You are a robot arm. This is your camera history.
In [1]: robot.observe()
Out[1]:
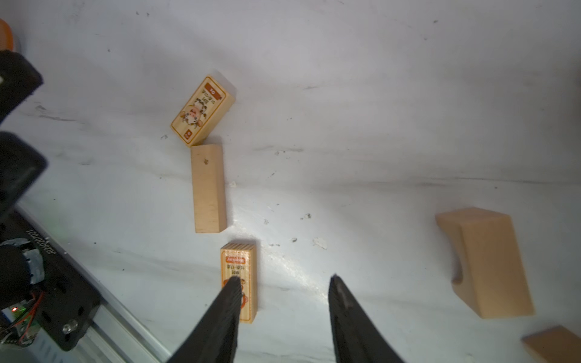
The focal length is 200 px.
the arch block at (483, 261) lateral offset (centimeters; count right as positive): 12.9
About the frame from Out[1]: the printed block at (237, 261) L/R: left
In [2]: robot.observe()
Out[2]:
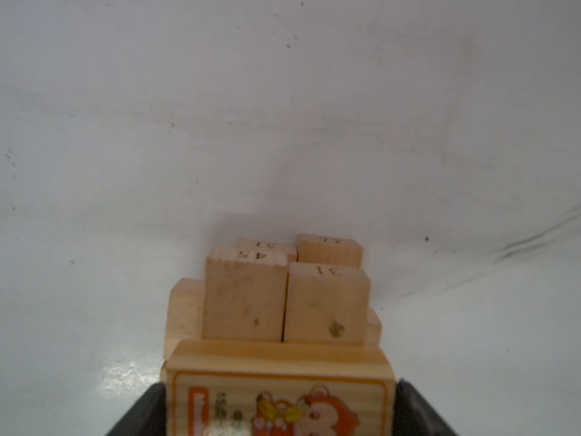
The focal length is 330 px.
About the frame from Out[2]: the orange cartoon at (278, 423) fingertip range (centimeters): 0.8
